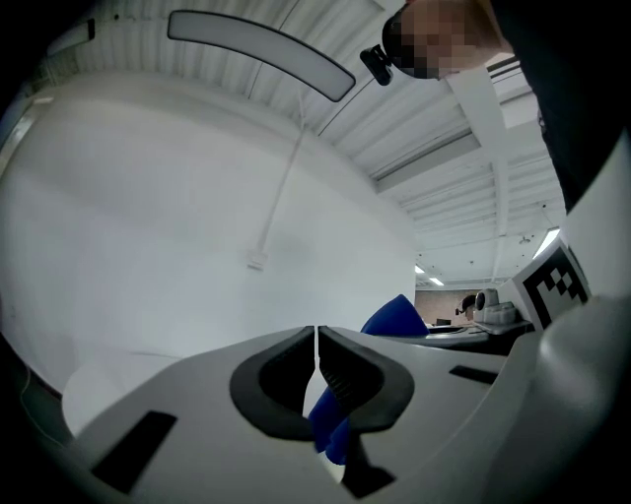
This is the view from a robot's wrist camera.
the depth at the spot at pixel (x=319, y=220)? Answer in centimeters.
About 104.0 centimeters from the camera.
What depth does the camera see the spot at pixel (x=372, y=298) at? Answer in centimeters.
Estimated at 119.9 centimeters.
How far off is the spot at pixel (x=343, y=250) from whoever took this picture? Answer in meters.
Roughly 1.110 meters from the viewpoint.
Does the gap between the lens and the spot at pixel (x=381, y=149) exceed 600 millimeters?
Yep
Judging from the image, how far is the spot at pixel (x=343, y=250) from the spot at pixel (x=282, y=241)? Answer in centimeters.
I get 47.6 centimeters.
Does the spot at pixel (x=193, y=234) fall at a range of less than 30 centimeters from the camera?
Nope
